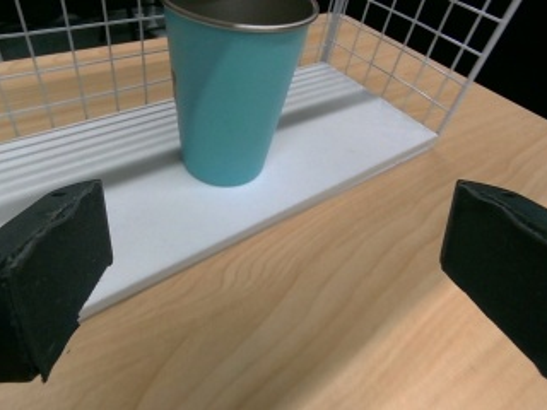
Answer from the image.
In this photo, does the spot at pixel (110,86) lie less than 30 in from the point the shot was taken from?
Yes
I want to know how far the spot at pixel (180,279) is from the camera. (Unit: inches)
8.6 in
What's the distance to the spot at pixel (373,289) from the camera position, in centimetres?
24.1 cm
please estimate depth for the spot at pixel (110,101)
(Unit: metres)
0.336 m
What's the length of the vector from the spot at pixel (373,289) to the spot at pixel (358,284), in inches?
0.4 in
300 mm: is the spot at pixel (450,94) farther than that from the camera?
Yes
